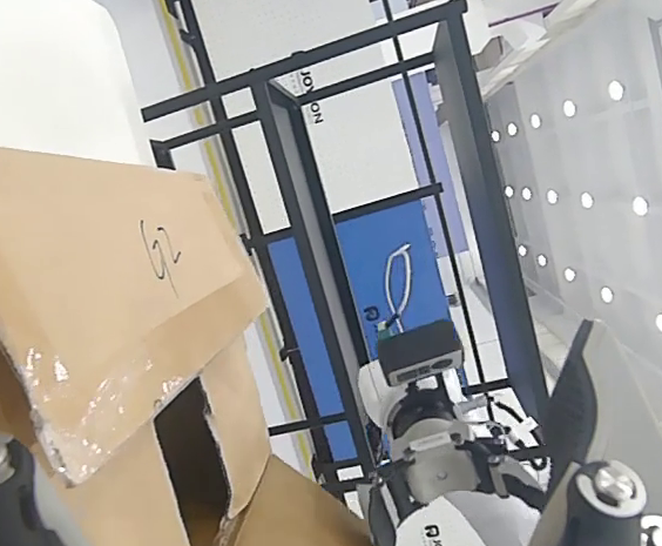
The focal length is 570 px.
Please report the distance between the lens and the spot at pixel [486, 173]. 98.2 cm
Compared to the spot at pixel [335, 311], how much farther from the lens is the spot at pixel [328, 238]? 19.2 cm
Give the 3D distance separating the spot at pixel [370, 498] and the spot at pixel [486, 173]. 69.7 cm
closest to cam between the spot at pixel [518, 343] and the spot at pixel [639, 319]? the spot at pixel [518, 343]
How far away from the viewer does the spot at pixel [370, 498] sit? 42.4 cm
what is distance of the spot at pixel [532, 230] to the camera 687.7 cm
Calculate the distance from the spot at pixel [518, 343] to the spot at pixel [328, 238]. 47.0 cm
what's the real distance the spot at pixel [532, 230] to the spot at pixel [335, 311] 628.4 cm
